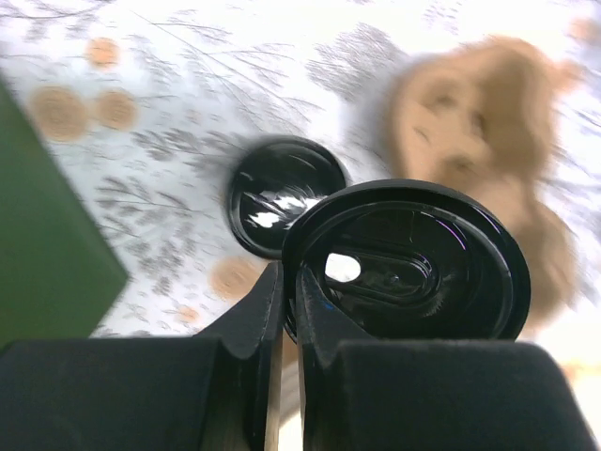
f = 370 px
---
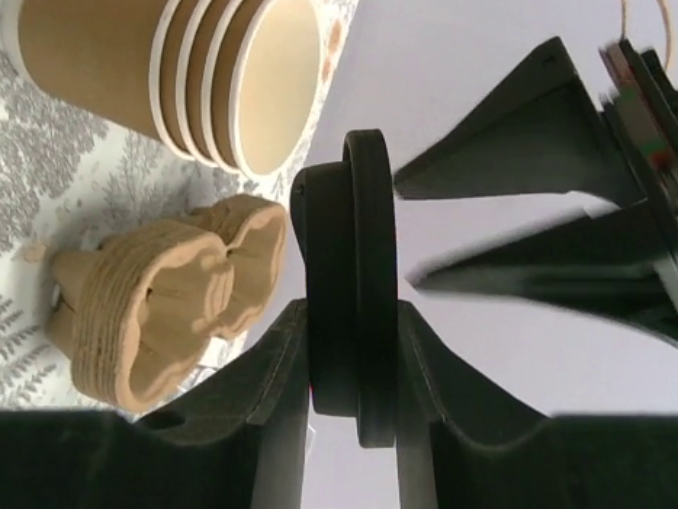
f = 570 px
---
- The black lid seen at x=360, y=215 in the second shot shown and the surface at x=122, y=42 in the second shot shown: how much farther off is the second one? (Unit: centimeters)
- My estimate is 10.6 cm.
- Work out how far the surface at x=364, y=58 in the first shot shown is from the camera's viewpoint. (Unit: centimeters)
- It's roughly 28.0 cm from the lens.
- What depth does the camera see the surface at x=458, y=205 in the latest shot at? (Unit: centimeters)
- Looks like 69.6 cm.
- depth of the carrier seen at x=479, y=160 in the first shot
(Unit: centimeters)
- The depth is 27.0 cm.
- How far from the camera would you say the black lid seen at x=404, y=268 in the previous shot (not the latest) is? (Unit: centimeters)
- The depth is 13.9 cm.
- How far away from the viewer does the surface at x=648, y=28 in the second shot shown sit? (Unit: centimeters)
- The camera is 68.1 cm from the surface at x=648, y=28 in the second shot shown.
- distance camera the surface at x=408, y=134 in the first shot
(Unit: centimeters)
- The depth is 22.7 cm.
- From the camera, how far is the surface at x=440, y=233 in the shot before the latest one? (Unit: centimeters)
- I'd say 13.2 cm.
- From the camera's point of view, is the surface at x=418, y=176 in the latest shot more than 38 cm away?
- no
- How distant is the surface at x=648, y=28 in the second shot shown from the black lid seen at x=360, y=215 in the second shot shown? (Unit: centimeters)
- It comes to 72.3 cm.
